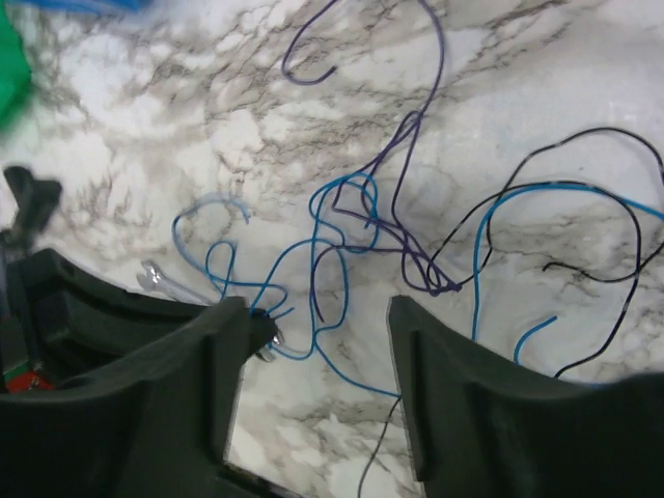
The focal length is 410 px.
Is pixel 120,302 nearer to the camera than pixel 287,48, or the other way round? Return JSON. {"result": "pixel 120,302"}
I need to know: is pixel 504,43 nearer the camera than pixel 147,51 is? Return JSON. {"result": true}
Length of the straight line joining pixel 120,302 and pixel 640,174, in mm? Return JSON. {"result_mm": 230}
